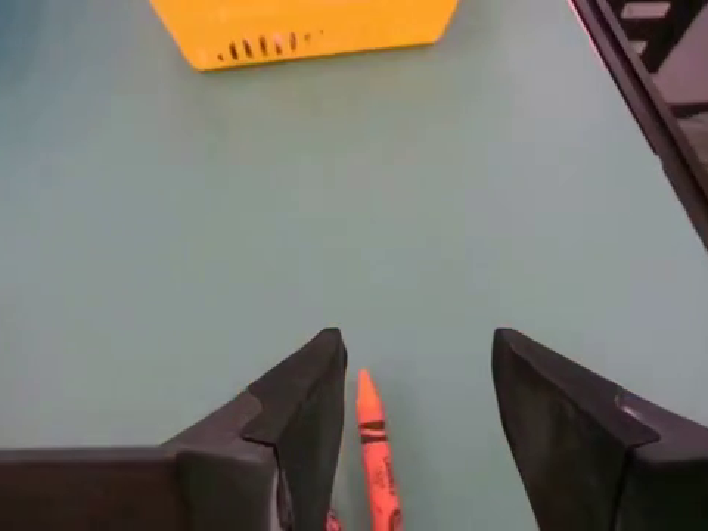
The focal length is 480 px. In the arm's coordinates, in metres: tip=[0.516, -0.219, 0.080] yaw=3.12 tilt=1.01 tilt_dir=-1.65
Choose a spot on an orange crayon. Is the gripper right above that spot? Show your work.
Orange crayon: at (376, 452)
Where the gripper would land: (390, 441)
Offset right in the picture ≈ -0.006 m
Offset up in the picture ≈ -0.007 m
Picture right, in the arm's axes = (cos(yaw), sin(yaw)) = (cos(3.12), sin(3.12)) = (-1.000, 0.022)
Picture up, in the arm's axes = (-sin(yaw), cos(yaw)) = (-0.022, -1.000)
Move = offset right × picture right + offset up × picture up = -0.006 × (-1.000, 0.022) + (-0.007) × (-0.022, -1.000) = (0.006, 0.007) m
Target = tip + move = (0.516, -0.219) + (0.006, 0.007) = (0.522, -0.212) m
Distance to move = √(0.006² + 0.007²) = 0.009 m
Lined up (within 0.02 m)? 0.009 < 0.02, so yes
